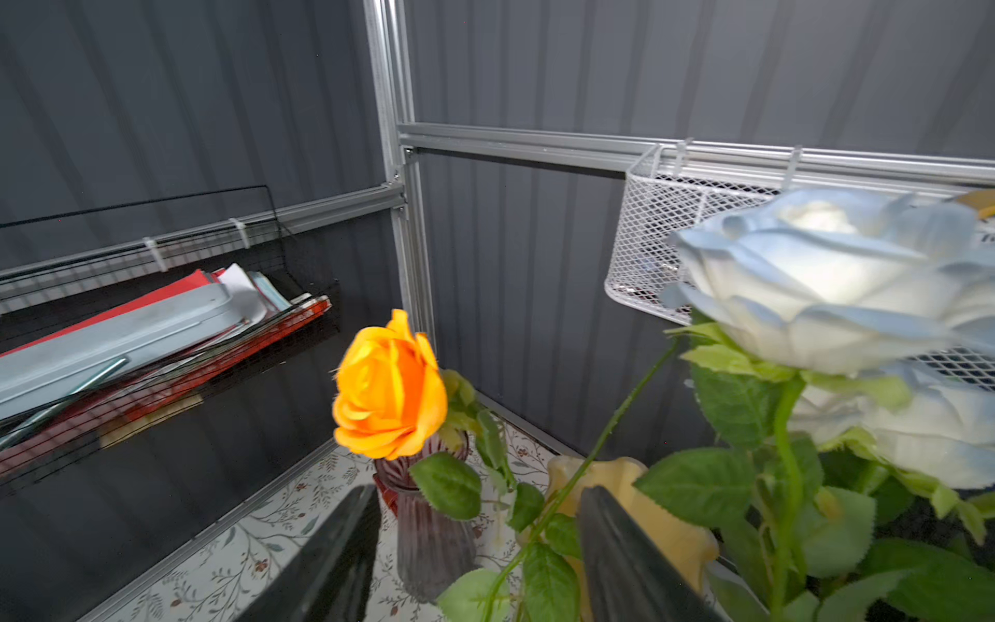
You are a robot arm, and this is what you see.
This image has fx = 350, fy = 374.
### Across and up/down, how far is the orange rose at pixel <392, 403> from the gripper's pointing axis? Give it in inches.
left by 1.8 inches, then down by 1.2 inches

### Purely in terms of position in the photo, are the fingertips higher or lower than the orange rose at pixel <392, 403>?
lower

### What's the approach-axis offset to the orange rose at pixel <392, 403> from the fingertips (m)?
about 0.070 meters

